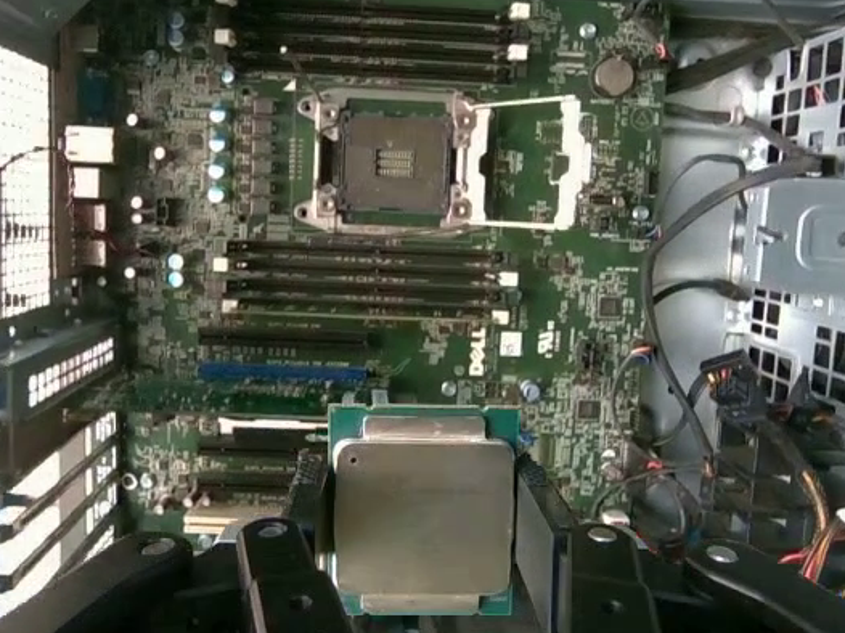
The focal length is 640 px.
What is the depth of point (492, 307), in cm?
33.7
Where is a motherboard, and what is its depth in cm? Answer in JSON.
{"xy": [386, 195], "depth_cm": 33.8}
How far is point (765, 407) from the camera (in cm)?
26.6
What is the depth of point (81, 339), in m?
0.30
